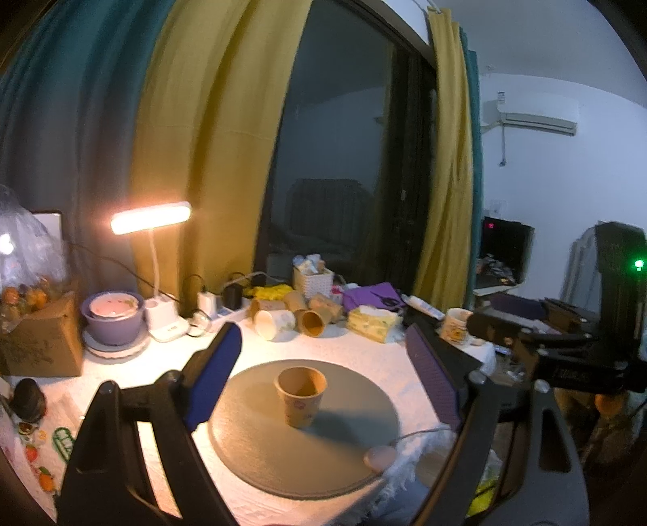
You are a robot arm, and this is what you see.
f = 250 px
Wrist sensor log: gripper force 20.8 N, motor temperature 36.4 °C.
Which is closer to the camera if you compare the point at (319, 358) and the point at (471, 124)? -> the point at (319, 358)
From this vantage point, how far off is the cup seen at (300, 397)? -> 29.9 cm
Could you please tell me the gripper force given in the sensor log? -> The gripper force is 20.8 N.
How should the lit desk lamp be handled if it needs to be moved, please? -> Please hold it by its base and avoid touching the glowing head, which may be hot.
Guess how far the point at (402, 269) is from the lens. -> 131.3 cm
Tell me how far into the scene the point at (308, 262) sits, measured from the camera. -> 76.8 cm
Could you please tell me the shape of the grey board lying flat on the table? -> Round, like a disc
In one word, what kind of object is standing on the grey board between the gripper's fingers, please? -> Cup
